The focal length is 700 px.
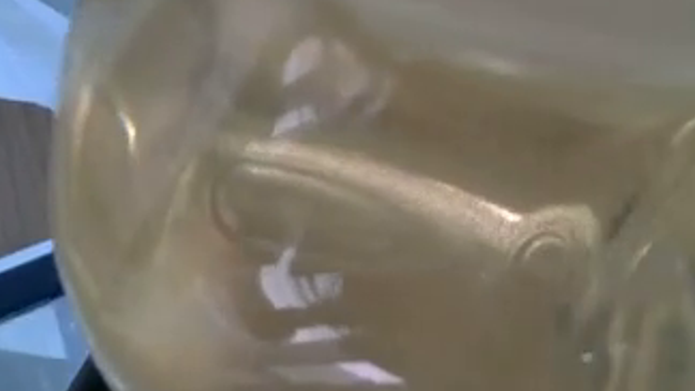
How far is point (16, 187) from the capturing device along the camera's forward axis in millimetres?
240

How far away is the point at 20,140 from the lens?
0.247m

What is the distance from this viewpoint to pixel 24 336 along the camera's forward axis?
0.538ft

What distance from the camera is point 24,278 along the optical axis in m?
0.168
